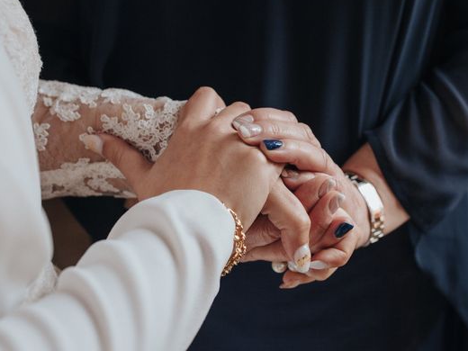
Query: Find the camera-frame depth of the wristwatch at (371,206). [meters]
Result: approx. 0.814 m
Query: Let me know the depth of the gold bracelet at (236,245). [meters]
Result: approx. 0.644 m
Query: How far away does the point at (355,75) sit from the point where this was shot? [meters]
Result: approx. 0.841 m
